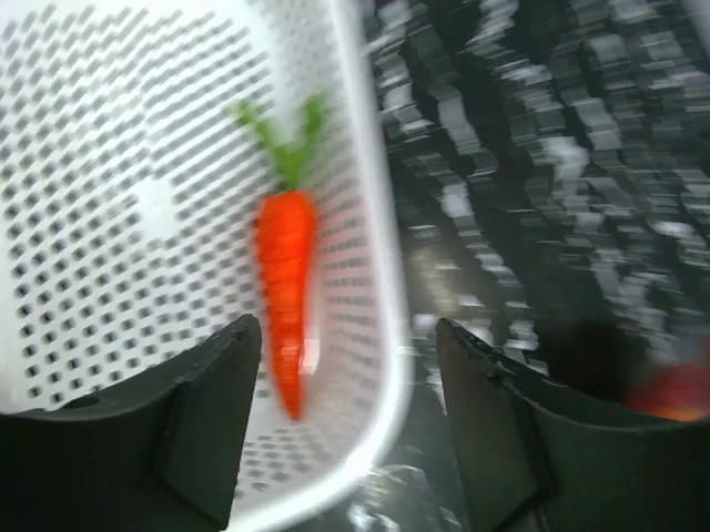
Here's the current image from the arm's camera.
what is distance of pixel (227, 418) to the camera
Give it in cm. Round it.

I'd estimate 11 centimetres.

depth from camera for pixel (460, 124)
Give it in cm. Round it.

It's about 35 centimetres away.

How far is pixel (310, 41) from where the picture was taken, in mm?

Estimated at 235 millimetres.

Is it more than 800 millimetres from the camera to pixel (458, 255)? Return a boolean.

False

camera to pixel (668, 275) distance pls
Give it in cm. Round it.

Somewhere near 40 centimetres.

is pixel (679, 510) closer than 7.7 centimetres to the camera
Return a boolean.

True

